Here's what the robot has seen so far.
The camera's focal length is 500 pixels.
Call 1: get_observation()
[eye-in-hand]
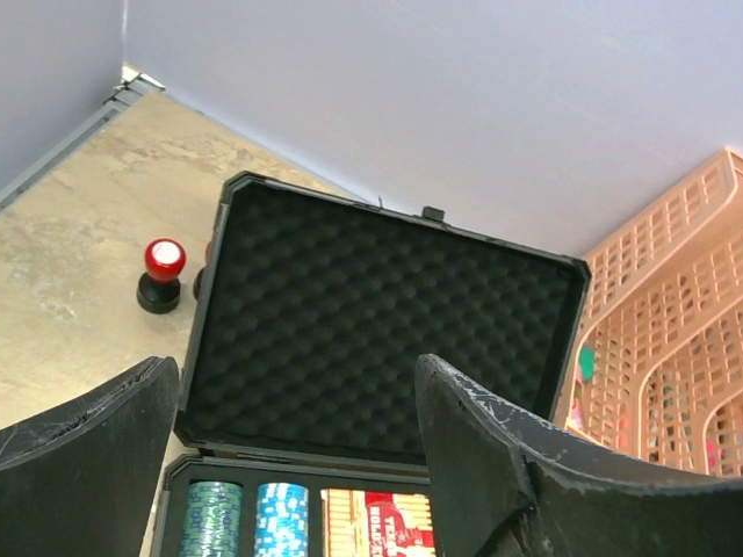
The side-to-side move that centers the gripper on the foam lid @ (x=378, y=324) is 2.2 inches right.
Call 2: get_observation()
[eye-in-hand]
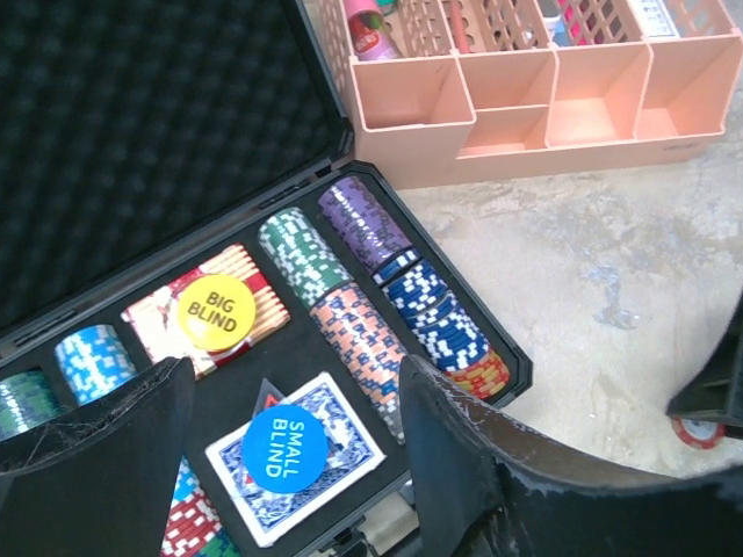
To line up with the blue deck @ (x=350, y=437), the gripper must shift right.
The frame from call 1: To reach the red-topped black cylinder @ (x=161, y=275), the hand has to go left.
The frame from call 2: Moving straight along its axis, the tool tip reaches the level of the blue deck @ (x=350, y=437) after 2.2 inches.
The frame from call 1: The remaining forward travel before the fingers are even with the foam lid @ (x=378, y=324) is 7.0 inches.
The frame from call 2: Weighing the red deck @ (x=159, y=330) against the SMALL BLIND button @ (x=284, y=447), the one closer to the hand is the SMALL BLIND button.
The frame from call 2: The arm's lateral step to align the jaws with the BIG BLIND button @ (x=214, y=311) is 2.3 inches left.
